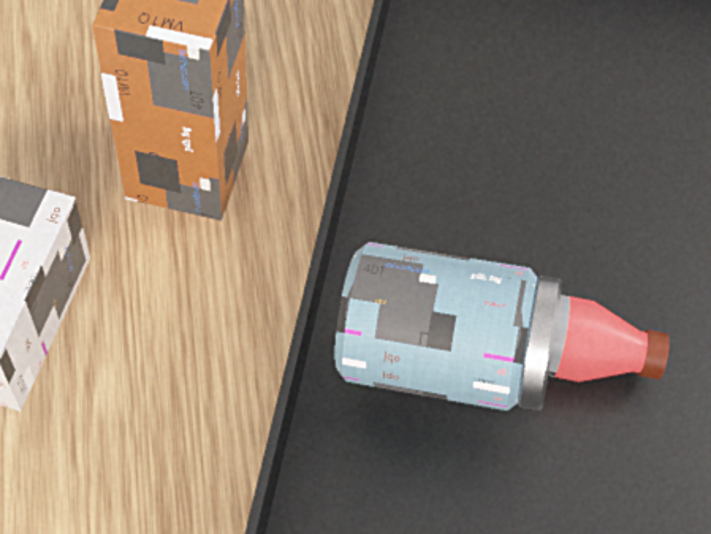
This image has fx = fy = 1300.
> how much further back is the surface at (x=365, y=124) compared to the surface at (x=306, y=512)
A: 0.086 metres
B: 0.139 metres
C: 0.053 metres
B
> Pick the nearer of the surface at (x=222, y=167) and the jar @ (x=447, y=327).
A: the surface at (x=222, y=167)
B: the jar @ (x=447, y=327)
B
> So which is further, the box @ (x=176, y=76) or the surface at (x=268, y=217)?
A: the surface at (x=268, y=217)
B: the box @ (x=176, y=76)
A
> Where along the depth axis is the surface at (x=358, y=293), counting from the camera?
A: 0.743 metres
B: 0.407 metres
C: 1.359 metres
A
